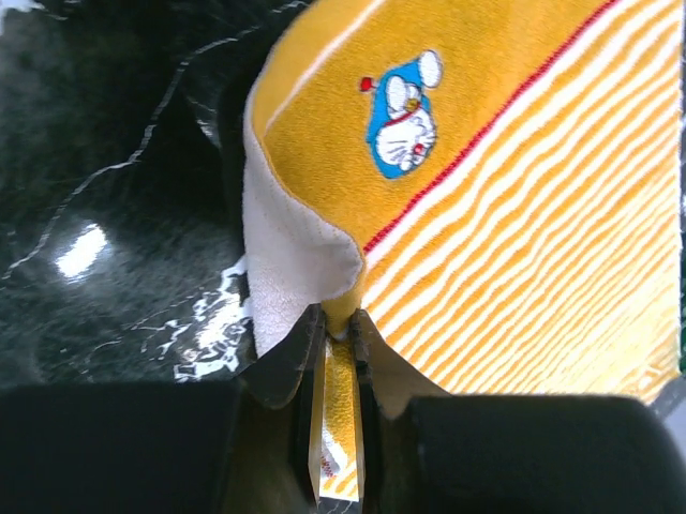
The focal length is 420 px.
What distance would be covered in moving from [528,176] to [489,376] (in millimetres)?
167

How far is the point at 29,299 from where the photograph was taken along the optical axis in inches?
5.47

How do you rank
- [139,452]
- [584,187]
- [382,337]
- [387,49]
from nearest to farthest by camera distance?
[139,452], [382,337], [387,49], [584,187]

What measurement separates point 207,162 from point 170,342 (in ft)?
0.256

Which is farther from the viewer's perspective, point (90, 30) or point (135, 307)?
point (135, 307)

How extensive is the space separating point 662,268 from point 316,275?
399 mm

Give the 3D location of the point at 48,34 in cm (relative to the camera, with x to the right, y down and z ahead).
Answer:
(-7.8, -6.0, 10.9)

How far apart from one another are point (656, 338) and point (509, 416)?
58.0cm

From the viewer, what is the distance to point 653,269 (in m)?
0.383

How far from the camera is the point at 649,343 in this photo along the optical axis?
18.83 inches

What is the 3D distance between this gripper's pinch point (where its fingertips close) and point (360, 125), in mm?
75

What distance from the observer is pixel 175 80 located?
0.421 ft

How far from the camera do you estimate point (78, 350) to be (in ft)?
0.512

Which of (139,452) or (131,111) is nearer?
(139,452)

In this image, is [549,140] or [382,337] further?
[549,140]

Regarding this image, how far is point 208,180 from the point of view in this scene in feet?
0.487

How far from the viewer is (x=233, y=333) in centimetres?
18.7

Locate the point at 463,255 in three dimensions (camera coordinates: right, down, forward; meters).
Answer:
(0.067, -0.003, 0.236)

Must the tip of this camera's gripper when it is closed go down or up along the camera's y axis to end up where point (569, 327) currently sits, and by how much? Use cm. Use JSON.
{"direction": "down", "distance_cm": 3.7}

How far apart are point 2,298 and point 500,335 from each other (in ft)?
0.930

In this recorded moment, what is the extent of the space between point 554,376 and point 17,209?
1.364 feet

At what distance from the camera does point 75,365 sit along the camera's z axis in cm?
15.9

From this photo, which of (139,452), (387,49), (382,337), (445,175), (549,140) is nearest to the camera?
(139,452)

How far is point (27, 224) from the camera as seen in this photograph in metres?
0.128

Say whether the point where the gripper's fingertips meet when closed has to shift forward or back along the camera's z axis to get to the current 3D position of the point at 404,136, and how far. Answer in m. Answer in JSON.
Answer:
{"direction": "forward", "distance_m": 0.029}

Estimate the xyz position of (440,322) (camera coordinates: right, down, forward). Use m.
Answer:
(0.059, 0.038, 0.258)

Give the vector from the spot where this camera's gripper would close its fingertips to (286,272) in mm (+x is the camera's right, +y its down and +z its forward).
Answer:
(-19, -15, 5)
